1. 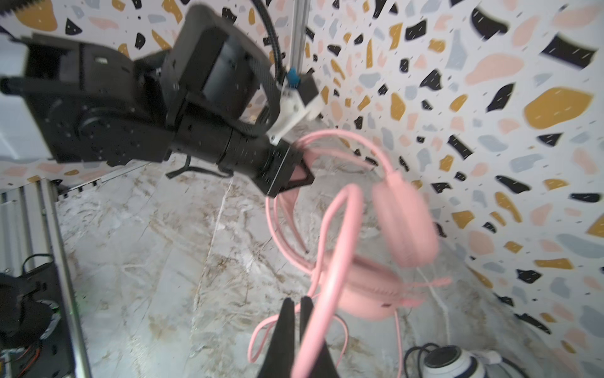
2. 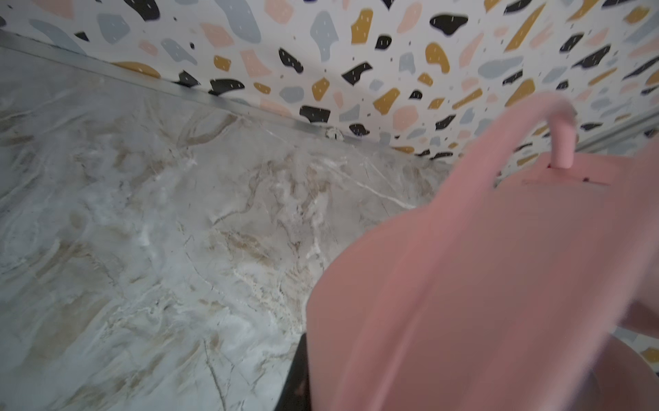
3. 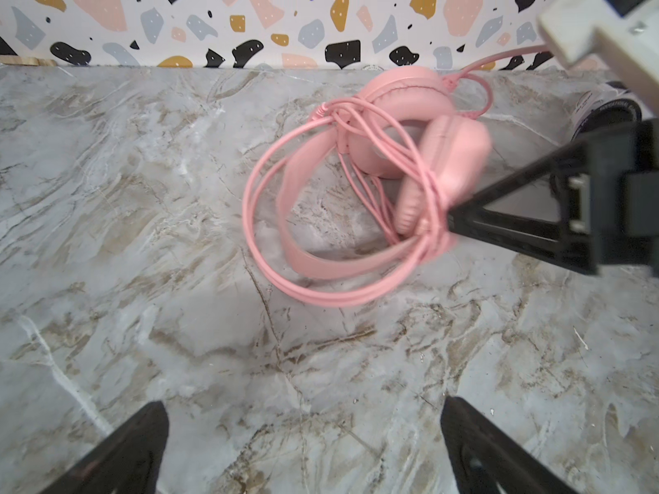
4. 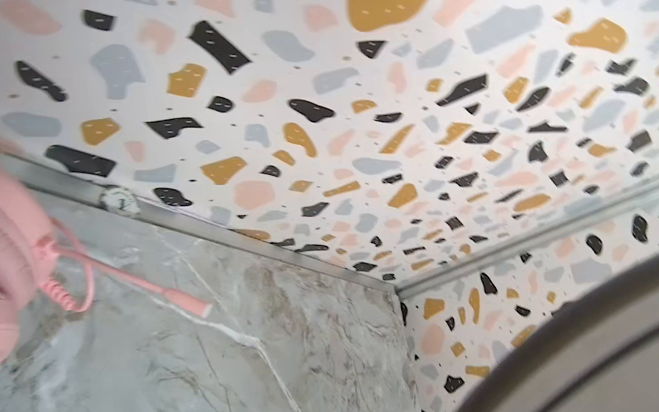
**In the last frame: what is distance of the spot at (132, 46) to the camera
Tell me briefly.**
38.2 cm.

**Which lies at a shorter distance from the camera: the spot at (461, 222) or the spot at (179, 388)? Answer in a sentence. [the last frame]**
The closer one is the spot at (179, 388).

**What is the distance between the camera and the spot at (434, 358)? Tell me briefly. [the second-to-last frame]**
Maybe 22.8 cm.

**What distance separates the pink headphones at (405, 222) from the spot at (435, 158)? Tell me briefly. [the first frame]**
Around 35.5 cm, point to point.

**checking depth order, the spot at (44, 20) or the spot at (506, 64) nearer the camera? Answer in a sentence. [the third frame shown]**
The spot at (44, 20) is the nearer one.

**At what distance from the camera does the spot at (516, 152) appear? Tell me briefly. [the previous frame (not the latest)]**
Maybe 37.6 cm.

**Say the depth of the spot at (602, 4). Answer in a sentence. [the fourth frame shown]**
The depth is 39.8 cm.

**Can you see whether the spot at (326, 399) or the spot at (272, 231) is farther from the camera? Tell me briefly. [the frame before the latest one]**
the spot at (272, 231)

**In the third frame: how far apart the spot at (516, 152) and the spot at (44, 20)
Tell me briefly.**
Around 63.2 cm, point to point.

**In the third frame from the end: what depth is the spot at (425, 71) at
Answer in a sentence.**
That's 36.3 cm.

